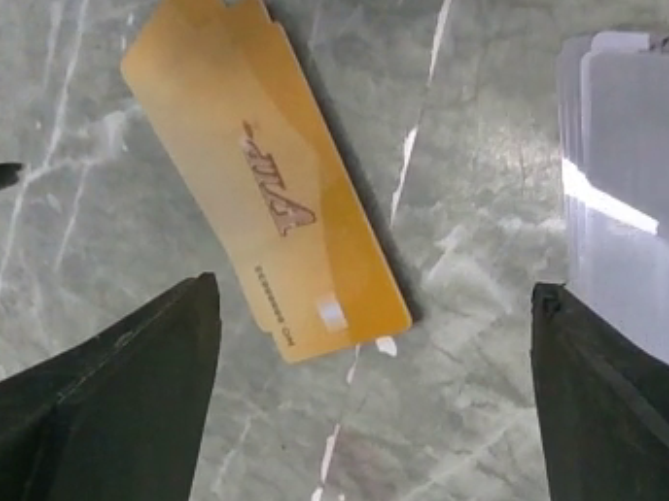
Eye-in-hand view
Between point (137, 247) and point (212, 2), what's closest to the camera?
point (212, 2)
How much further from the lens than point (131, 474) is point (183, 70)? Measure in mm.
roughly 139 millimetres
Straight-line distance, point (137, 247) to point (183, 70)? Measure in mm.
roughly 75 millimetres
Give the depth of point (209, 49) relative to the camera. Measure in mm.
roughly 235 millimetres
Give me the range from the camera to point (261, 298). Measure in mm.
roughly 252 millimetres
How far does point (230, 486) lie from the point of view of this shot? Measure in mm.
roughly 302 millimetres
Could you tell me how far apart point (261, 298) and point (230, 486) really are? Measure in mm.
roughly 86 millimetres
